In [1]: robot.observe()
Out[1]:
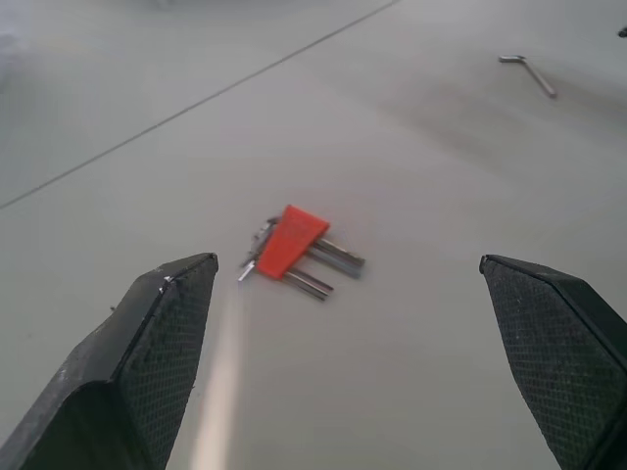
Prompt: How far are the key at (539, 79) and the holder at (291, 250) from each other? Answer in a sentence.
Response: A string stretched from the key at (539, 79) to the holder at (291, 250) would measure 285 mm.

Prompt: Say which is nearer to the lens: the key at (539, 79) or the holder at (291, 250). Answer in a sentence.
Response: Between the key at (539, 79) and the holder at (291, 250), the one closer to the camera is the holder.

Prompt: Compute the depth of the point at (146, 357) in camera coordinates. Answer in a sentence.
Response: In this image, the depth of the point at (146, 357) is roughly 63 mm.

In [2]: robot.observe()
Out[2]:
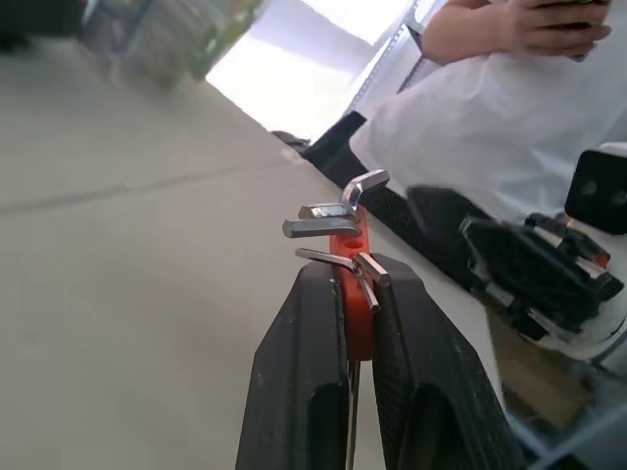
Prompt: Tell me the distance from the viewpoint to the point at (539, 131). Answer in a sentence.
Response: From where the picture was taken, the point at (539, 131) is about 583 mm away.

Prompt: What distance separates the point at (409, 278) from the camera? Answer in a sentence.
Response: The camera is separated from the point at (409, 278) by 81 mm.

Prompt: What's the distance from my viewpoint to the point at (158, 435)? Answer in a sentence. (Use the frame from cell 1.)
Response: Relative to the camera, the point at (158, 435) sits at a depth of 66 mm.

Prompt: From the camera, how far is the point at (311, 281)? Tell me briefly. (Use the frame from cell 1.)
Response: The point at (311, 281) sits 197 mm from the camera.

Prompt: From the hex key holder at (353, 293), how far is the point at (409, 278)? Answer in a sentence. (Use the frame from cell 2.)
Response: As the crow flies, the hex key holder at (353, 293) to the point at (409, 278) is 12 mm.

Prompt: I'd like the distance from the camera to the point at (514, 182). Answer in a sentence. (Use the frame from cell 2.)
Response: The z-distance from the camera to the point at (514, 182) is 618 mm.

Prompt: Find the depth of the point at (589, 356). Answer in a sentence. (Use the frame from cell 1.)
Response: The point at (589, 356) lies at roughly 62 mm from the camera.

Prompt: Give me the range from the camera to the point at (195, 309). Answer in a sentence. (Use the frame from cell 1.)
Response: The point at (195, 309) lies at roughly 84 mm from the camera.

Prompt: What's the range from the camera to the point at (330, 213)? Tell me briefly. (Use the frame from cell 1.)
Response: The depth at the point at (330, 213) is 224 mm.

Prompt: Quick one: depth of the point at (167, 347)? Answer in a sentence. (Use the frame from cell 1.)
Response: Measured from the camera, the point at (167, 347) is 70 mm away.

